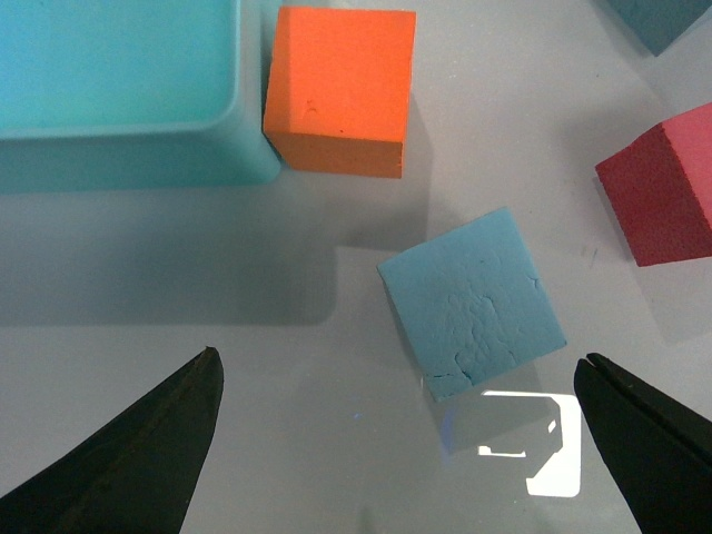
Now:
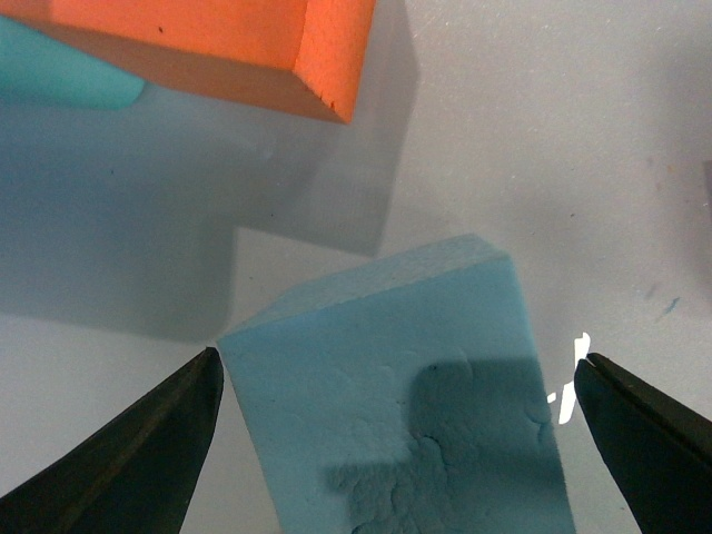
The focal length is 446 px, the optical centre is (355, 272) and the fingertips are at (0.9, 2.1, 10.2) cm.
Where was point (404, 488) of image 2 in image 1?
[478, 326]
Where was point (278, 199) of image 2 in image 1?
[360, 227]
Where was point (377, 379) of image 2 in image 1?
[457, 272]
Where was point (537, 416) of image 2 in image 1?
[532, 276]
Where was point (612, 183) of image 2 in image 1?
[547, 194]
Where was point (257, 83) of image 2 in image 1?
[370, 156]
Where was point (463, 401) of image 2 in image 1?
[498, 275]
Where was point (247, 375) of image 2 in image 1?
[394, 280]
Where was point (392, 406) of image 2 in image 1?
[466, 283]
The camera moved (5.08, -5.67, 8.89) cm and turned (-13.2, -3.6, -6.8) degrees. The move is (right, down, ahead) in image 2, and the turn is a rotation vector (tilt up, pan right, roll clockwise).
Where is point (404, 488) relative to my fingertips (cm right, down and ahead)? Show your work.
Match in image 1: (478, 326)
Lens distortion: small
Without the rotation = (478, 326) rotated by (13.2, 3.6, 6.8) degrees = (507, 239)
Parallax in y = 239 - 488 = -249 px
Pixels from centre = 239 - 272 = -33 px
Depth = (focal length * move down - pixels from centre * move ahead) / parallax = (446 * (-5.67) - (-33) * 8.89) / (-249) = (-2528.82 - (-293.37)) / (-249) = -2235.45 / (-249) = 9.0 cm
Right of the camera = (x - centre x) * depth / focal length = (404 - 355) * 9.0 / 446 = 1.0 cm
Down from the camera = (y - centre y) * depth / focal length = (488 - 272) * 9.0 / 446 = 4.4 cm
Offset = (right, down, depth) - fingertips = (1.0, 4.4, 9.0) - (0.9, 2.1, 10.2) = (0.1, 2.3, -1.2) cm
Between the fingers? maybe
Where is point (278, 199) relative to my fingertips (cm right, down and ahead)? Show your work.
Match in image 1: (360, 227)
Lens distortion: small
Without the rotation = (360, 227) rotated by (13.2, 3.6, 6.8) degrees = (401, 121)
Parallax in x = 401 - 278 = 123 px
Pixels from centre = 401 - 355 = 46 px
Depth = (focal length * move right - pixels from centre * move ahead) / parallax = (446 * 5.08 - 46 * 8.89) / 123 = (2265.68 - 408.94) / 123 = 1856.74 / 123 = 15.1 cm
Right of the camera = (x - centre x) * depth / focal length = (278 - 355) * 15.1 / 446 = -2.6 cm
Down from the camera = (y - centre y) * depth / focal length = (199 - 272) * 15.1 / 446 = -2.5 cm
Offset = (right, down, depth) - fingertips = (-2.6, -2.5, 15.1) - (0.9, 2.1, 10.2) = (-3.5, -4.6, 4.9) cm
Between the fingers? no
